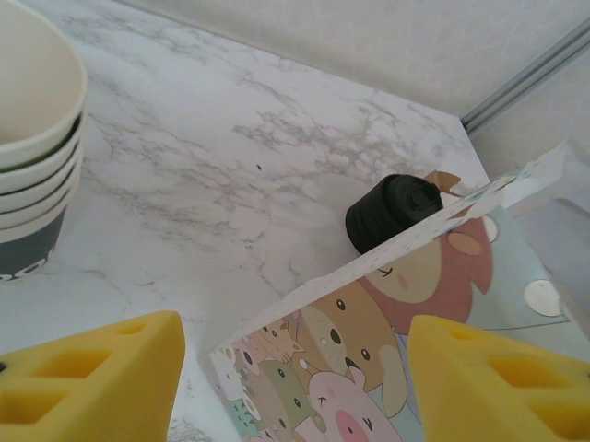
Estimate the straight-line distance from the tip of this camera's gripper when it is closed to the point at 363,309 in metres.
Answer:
0.050

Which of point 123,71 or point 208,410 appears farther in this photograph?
point 123,71

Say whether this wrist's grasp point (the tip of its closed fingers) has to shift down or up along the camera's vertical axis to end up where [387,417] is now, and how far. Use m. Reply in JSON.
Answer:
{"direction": "down", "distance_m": 0.049}

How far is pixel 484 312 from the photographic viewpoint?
100 millimetres

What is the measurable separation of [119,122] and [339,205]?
0.270 meters

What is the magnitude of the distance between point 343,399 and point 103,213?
0.256 metres

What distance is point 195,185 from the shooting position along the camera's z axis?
0.372m

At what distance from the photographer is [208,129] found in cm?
41.6

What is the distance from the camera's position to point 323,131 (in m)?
0.523

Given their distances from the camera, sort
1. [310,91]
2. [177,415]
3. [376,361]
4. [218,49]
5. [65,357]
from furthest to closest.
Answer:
[310,91] > [218,49] > [177,415] > [376,361] > [65,357]

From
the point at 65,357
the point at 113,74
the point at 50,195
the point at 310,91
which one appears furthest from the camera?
the point at 310,91

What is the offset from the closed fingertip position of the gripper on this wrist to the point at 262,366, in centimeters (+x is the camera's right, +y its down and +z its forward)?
(-2.0, 5.7, 11.7)

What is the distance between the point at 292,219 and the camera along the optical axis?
16.41 inches

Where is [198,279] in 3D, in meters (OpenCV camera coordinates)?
(-0.086, 0.055, 0.328)

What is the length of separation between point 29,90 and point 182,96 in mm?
255

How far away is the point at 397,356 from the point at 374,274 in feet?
0.103

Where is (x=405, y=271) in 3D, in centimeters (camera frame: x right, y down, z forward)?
(3.6, 1.7, 11.8)

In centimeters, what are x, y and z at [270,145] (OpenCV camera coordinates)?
(-2.9, -9.2, 45.4)

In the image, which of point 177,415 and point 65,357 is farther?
point 177,415

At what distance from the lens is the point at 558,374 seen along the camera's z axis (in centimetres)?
6.3

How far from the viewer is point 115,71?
38.8 centimetres

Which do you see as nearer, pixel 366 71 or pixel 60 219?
pixel 60 219

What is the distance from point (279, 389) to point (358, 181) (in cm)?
35.4

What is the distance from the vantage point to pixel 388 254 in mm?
144

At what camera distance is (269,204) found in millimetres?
410

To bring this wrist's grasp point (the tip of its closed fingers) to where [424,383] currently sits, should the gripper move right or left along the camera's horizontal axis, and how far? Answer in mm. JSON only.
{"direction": "right", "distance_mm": 30}

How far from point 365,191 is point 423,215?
11.9 cm
